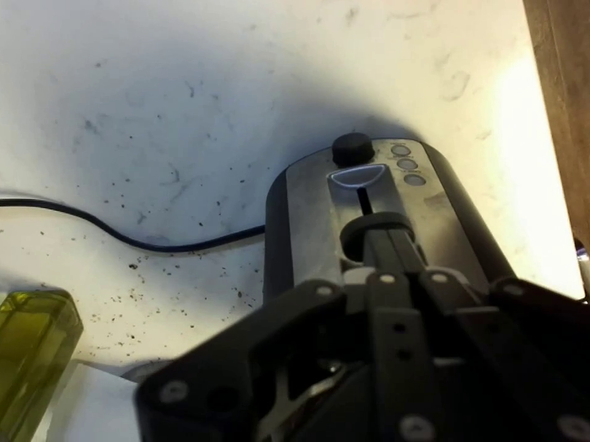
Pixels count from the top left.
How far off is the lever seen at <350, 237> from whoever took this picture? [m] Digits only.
0.222
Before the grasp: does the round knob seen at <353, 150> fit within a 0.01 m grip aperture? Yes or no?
No
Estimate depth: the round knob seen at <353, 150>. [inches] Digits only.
11.9
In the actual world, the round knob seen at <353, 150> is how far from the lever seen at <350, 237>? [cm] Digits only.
9.8
